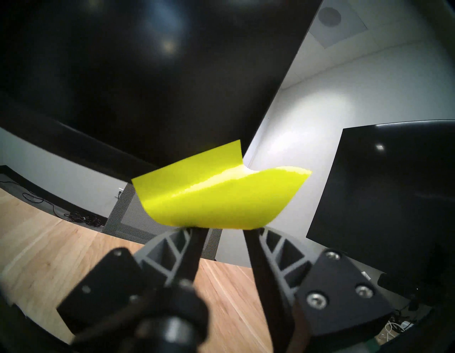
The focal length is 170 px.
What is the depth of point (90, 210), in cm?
194.4
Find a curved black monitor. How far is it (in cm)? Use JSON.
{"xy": [148, 73], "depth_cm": 7.7}
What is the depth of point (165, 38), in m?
0.07
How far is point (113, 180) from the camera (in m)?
2.04
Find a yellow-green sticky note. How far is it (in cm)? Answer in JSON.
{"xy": [216, 196], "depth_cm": 9.7}
